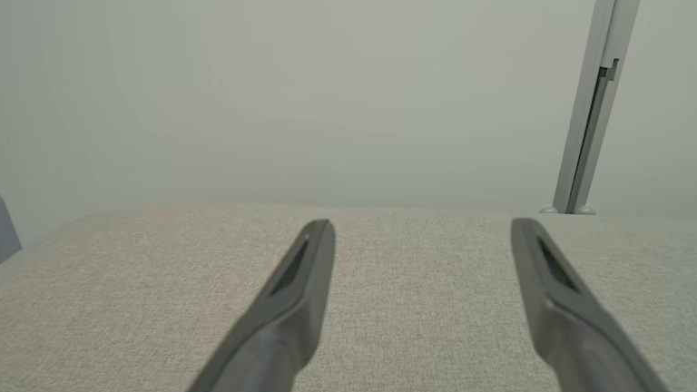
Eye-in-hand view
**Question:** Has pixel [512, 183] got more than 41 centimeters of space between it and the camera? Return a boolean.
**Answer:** true

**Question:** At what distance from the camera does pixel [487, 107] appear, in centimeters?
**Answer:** ~66.8 centimeters

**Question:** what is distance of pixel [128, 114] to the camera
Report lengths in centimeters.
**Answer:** ~72.2 centimeters

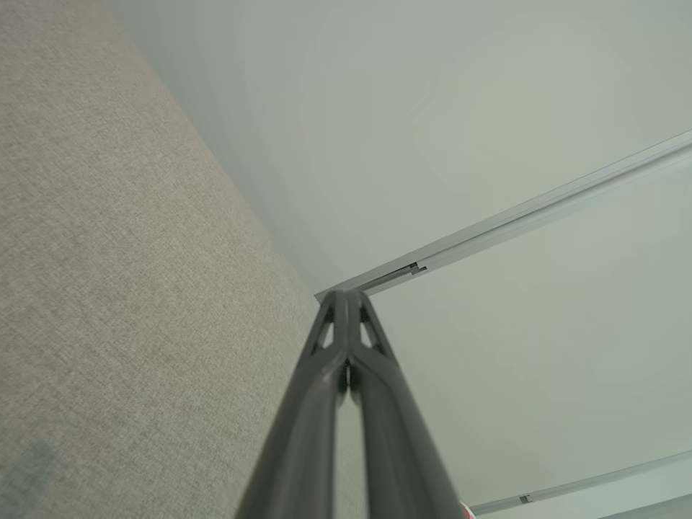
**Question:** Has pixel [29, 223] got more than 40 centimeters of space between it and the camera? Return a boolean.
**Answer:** false

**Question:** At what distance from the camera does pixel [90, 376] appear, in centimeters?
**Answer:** ~16.1 centimeters

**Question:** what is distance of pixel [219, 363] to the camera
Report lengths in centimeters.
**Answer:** ~23.5 centimeters

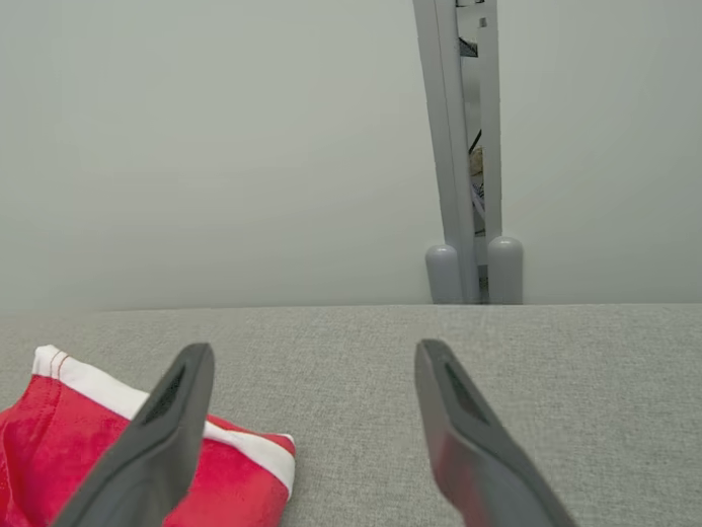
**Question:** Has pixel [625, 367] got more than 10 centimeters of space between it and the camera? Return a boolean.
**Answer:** true

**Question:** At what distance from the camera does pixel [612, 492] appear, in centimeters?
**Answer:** ~25.2 centimeters

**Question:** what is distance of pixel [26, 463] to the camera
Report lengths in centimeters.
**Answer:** ~24.7 centimeters

